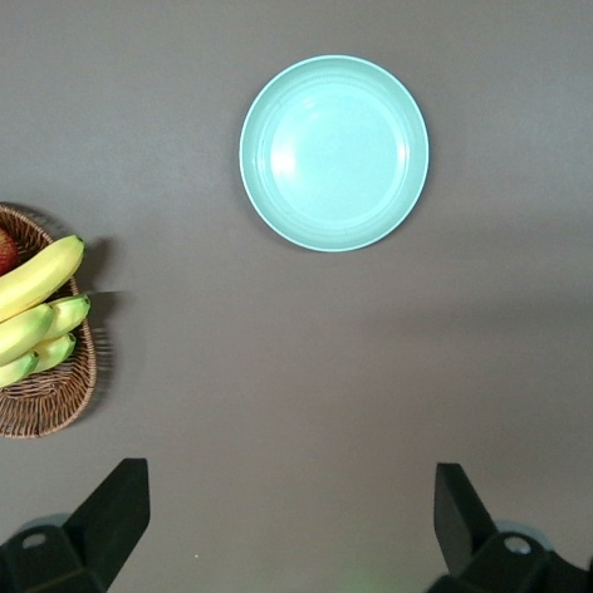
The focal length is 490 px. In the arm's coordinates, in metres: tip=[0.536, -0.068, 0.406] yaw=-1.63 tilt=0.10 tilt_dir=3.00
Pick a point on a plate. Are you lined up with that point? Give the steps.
Plate: at (334, 135)
Spot straight below the gripper: (317, 294)
Offset right in the image: about 0.024 m
Offset up in the image: about 0.176 m
Image right, in the arm's axes = (cos(yaw), sin(yaw)) = (cos(-1.63), sin(-1.63)) = (-0.059, -0.998)
Image up, in the arm's axes = (-sin(yaw), cos(yaw)) = (0.998, -0.059)
Move = offset right * image right + offset up * image up = 0.024 * (-0.059, -0.998) + 0.176 * (0.998, -0.059) = (0.174, -0.034) m
Goal = tip + move = (0.536, -0.068) + (0.174, -0.034) = (0.710, -0.102) m
Distance to move = sqrt(0.174^2 + (-0.034)^2) = 0.177 m
Lined up (within 0.02 m)? 0.177 >= 0.02, so no
